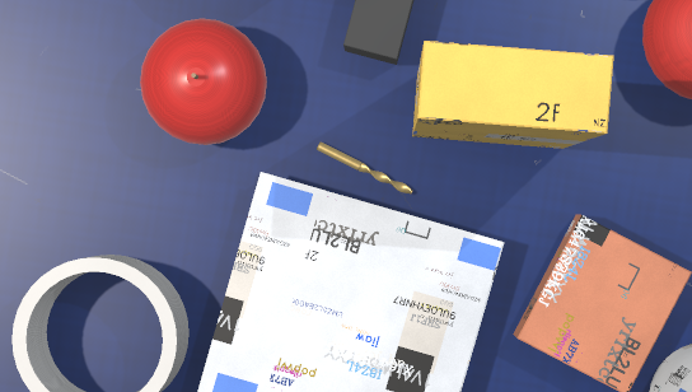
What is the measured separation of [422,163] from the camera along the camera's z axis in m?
0.847

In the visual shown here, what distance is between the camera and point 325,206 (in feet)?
2.693

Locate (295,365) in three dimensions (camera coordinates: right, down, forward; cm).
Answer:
(-2.9, 9.6, 82.1)

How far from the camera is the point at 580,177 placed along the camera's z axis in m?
0.844

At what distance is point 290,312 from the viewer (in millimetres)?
821

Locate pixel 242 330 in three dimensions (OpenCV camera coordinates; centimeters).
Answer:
(-5.9, 7.6, 82.2)

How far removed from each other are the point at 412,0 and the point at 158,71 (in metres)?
0.148

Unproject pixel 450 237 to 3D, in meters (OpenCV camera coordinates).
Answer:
(0.059, 0.023, 0.819)

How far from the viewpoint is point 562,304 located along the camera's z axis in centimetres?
81.6

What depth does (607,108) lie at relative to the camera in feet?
2.191

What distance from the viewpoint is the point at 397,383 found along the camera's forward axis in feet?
2.687

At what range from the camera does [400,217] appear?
2.689 ft

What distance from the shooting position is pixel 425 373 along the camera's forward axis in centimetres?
81.8

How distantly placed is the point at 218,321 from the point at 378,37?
0.604 feet
